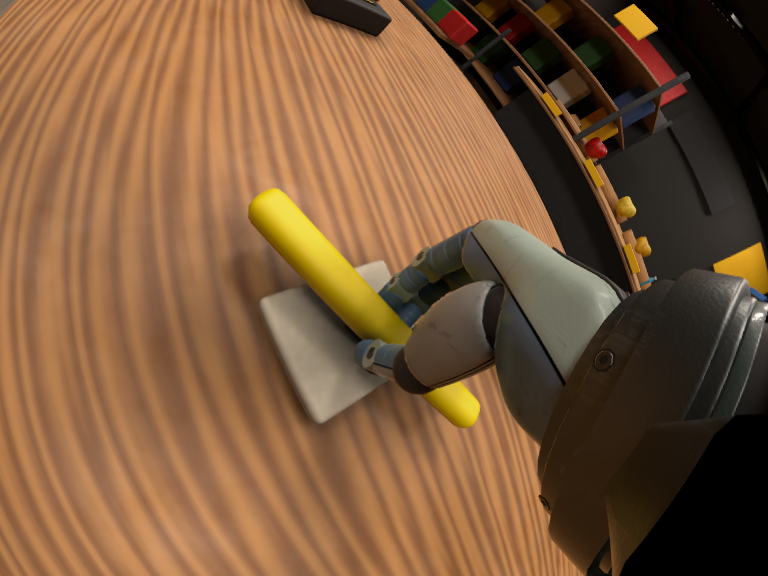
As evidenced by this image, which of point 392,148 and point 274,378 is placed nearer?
point 274,378

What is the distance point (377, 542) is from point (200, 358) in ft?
0.480

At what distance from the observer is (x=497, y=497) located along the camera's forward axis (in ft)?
0.673

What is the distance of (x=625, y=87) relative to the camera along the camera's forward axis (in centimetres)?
239.9

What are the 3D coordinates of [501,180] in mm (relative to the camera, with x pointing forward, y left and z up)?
(430, -187, 171)

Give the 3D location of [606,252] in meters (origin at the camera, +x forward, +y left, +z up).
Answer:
(2.142, -1.981, 0.316)

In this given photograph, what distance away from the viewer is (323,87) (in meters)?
0.241

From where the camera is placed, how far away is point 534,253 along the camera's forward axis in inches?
2.96

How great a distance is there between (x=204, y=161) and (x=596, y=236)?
9.467ft

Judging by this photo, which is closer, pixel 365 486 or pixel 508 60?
pixel 365 486

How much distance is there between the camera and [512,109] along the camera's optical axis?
243.2cm

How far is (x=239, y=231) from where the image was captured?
0.499 ft

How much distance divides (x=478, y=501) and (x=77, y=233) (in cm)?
32.1

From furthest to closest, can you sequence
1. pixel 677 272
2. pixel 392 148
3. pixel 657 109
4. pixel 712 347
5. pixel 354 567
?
pixel 677 272
pixel 657 109
pixel 392 148
pixel 354 567
pixel 712 347

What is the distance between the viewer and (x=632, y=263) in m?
1.792

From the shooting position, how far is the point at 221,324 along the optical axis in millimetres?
132

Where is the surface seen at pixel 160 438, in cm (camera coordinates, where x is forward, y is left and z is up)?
(9.5, 9.9, -6.7)

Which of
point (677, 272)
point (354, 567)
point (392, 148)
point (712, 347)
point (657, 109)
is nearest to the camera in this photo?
point (712, 347)

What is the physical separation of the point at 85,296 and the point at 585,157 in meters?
3.390

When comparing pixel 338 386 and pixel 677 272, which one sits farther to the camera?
pixel 677 272

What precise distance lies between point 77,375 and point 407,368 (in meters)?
0.144

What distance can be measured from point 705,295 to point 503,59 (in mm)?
5745

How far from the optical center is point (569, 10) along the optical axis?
6.335ft
